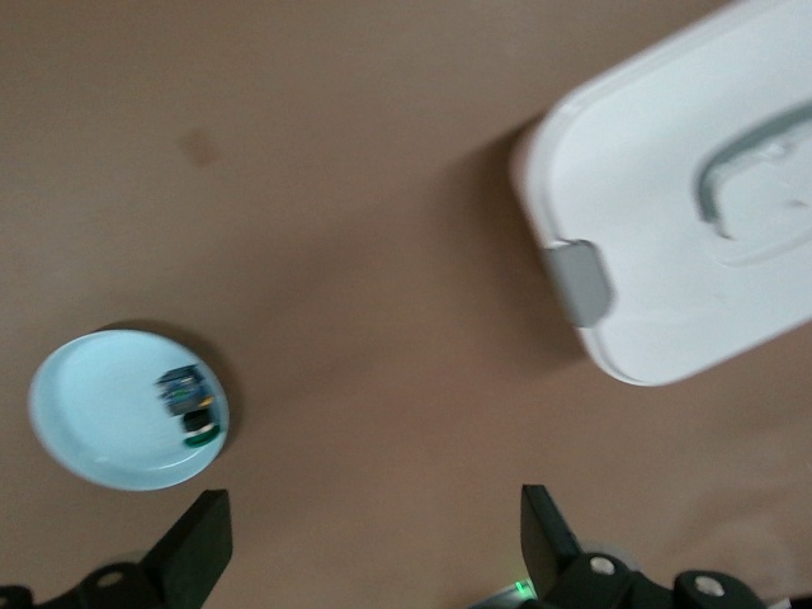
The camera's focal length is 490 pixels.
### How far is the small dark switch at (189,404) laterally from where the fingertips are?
left 20.8 centimeters

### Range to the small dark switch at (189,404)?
48.3 centimeters

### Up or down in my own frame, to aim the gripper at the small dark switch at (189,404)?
down

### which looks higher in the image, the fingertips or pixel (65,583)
the fingertips

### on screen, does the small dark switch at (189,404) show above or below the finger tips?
above

